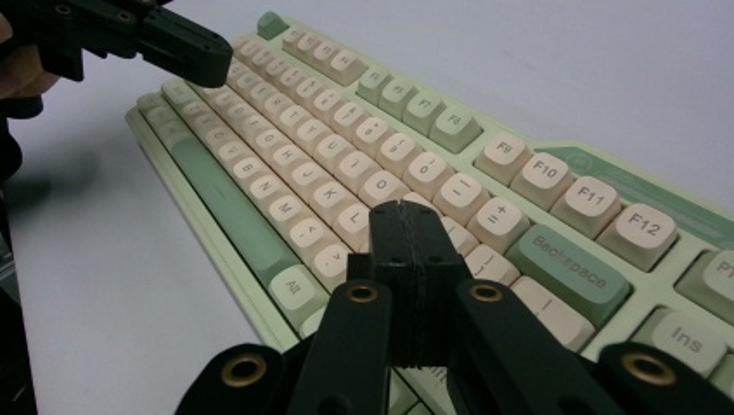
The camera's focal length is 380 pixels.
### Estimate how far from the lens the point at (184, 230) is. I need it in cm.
21.1

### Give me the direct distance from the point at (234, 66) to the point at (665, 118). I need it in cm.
26.0

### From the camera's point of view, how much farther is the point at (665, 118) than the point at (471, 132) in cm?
2.8

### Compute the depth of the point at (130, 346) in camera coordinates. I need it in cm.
17.2

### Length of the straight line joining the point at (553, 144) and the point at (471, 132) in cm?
3.5

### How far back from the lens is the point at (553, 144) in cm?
16.3

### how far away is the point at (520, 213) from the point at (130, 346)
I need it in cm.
18.0

